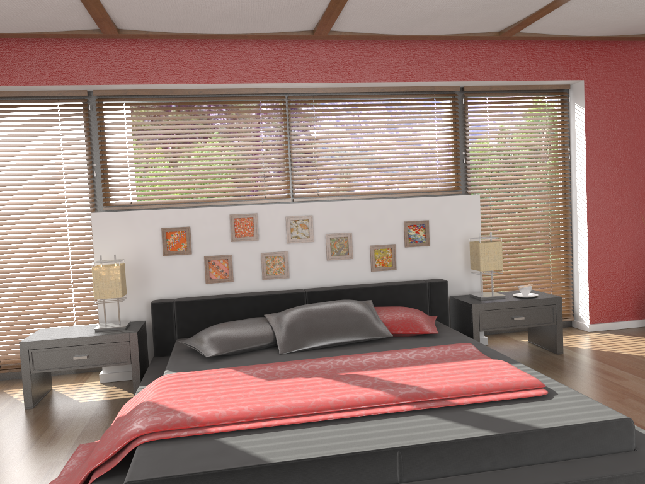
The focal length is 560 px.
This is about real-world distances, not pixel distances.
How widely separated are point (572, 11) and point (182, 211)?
2.95 m

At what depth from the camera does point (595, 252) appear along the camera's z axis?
4.71m

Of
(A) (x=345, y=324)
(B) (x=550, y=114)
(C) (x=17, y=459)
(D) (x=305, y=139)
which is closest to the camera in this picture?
(C) (x=17, y=459)

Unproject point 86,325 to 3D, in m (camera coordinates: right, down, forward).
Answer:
(-1.64, 0.58, 3.87)

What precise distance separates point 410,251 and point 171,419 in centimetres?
256

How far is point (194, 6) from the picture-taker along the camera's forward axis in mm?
3146

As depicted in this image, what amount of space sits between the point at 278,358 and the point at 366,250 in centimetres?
135

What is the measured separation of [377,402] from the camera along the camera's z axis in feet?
7.51

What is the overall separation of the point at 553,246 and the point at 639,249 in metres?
0.72

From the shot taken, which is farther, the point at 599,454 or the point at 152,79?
the point at 152,79

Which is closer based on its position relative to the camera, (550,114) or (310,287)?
(310,287)

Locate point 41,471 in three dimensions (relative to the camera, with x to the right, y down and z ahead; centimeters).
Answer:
(-130, 106, 259)

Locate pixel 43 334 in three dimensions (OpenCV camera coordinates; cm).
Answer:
(-181, 60, 362)

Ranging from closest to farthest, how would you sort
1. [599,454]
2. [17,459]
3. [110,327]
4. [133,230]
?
[599,454] → [17,459] → [110,327] → [133,230]

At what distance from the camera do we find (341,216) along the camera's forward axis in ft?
13.8

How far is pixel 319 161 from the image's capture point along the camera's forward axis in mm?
4501

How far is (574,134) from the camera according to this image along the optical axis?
15.7ft

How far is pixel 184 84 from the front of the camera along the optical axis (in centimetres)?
406

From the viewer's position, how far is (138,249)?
3959 mm

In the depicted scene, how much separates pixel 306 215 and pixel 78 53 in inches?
77.4

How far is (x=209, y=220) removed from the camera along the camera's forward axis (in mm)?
4036

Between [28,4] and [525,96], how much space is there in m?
3.76
